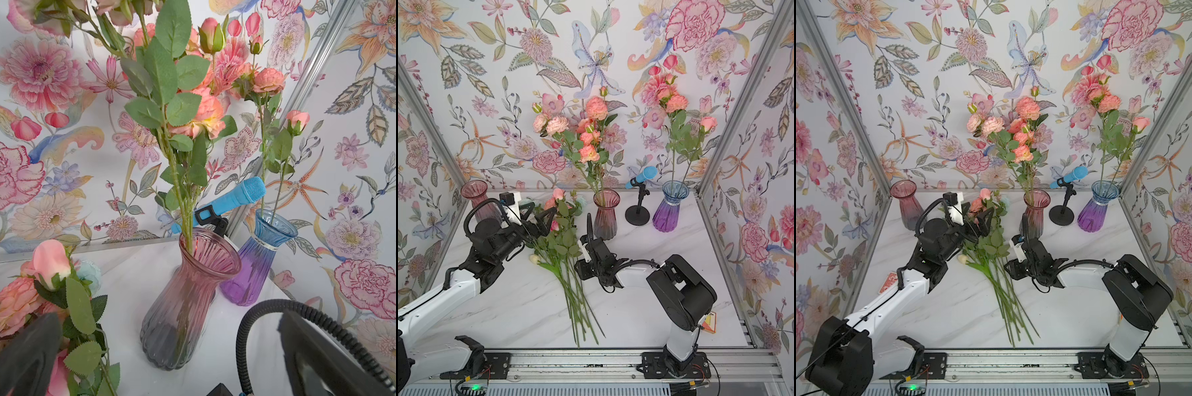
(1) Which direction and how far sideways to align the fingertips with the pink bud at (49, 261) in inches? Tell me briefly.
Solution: 5.8 inches left, approximately.
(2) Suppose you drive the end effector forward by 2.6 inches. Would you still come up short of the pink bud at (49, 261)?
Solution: yes
